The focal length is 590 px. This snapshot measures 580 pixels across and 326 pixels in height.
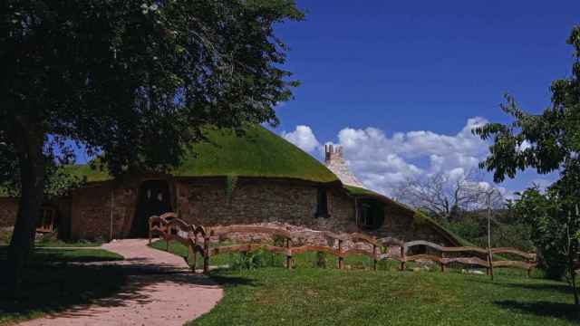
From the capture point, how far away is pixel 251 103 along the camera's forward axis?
556 inches

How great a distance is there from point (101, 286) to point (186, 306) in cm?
252

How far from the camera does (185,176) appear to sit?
25.7 m

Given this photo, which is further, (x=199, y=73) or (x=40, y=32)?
(x=199, y=73)

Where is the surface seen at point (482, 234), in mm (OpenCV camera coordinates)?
(12416, 4645, 38062)

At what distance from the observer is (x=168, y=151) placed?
545 inches

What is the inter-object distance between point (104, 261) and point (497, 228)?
26.3 m

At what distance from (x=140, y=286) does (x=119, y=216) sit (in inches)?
579

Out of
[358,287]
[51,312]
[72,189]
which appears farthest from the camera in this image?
[72,189]

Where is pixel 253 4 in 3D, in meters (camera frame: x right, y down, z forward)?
(-0.81, -3.51, 13.09)

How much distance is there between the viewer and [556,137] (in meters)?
11.7

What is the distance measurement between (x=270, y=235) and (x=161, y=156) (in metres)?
12.2

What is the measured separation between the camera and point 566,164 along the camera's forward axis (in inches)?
437

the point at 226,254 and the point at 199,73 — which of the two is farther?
the point at 226,254

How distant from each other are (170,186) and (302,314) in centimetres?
1734

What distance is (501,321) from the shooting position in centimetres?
929

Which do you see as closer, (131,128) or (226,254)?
(131,128)

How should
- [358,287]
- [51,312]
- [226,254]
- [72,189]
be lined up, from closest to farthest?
[51,312]
[358,287]
[226,254]
[72,189]

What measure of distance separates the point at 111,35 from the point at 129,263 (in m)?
9.33

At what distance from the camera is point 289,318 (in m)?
9.45

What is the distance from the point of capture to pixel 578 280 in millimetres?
17297

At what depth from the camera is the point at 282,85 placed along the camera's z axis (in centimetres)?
1447

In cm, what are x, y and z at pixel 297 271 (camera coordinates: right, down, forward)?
(19, 271, 1479)
